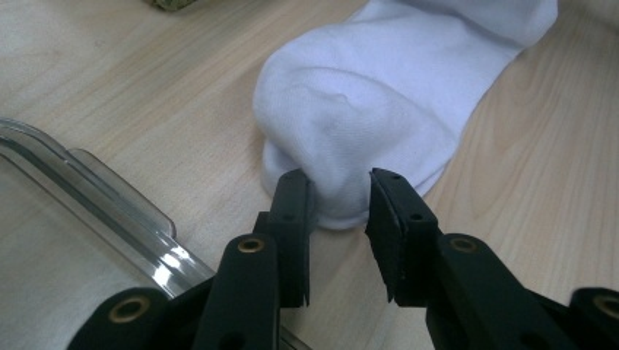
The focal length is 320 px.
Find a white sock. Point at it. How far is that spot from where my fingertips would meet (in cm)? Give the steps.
Where the fingertips would meet: pixel (337, 196), depth ≈ 11.4 cm
White sock: pixel (365, 94), depth ≈ 10.1 cm
Forward = object depth − fingertip depth = 10.1 − 11.4 = -1.3 cm
Right of the fingertips ≈ 0.8 cm
Down from the fingertips ≈ -3.3 cm
Straight-line distance = √(forward² + right² + down²) = √((-1.3)² + 0.8² + (-3.3)²) = 3.6 cm
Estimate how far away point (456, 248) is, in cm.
6.7
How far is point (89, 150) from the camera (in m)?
0.11
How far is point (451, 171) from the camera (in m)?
0.14
